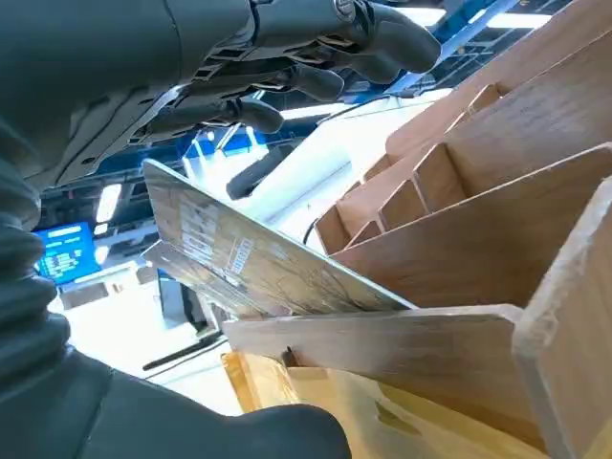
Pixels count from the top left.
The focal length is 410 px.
The spot at <500, 221>: more than 7 inches from the lens or not? Yes or no?

No

I need to know which is nearer the camera, the spot at <455, 230> or the spot at <382, 246>. Answer in a sentence.

Of the spot at <382, 246> and the spot at <455, 230>, the one nearer the lens is the spot at <455, 230>.

How far is the spot at <494, 282> from me, looking through this camera? Answer in a sentence.

The camera's distance to the spot at <494, 282> comes out to 3.7 inches.

what depth is the spot at <502, 87> at
Answer in a sentence.

From the lens, the spot at <502, 87> is about 7.7 inches away.

